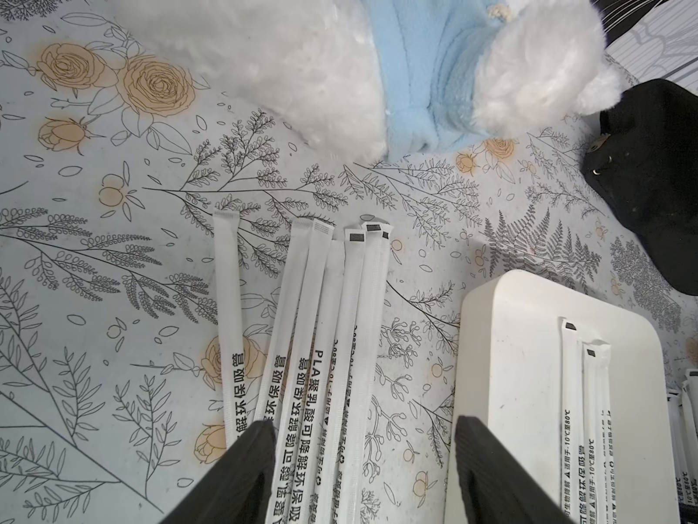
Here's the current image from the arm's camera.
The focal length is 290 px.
What's the difference between how far point (671, 190) is and how far point (69, 255) is from the camera? Roughly is fine. -> 138 mm
What's the difference between how far point (343, 251) is and how far point (229, 335) is from the camera? Roughly is fine. -> 35 mm
What's the difference between how far point (456, 294) is and how far point (144, 134) is from the camera? Roughly is fine. -> 53 mm
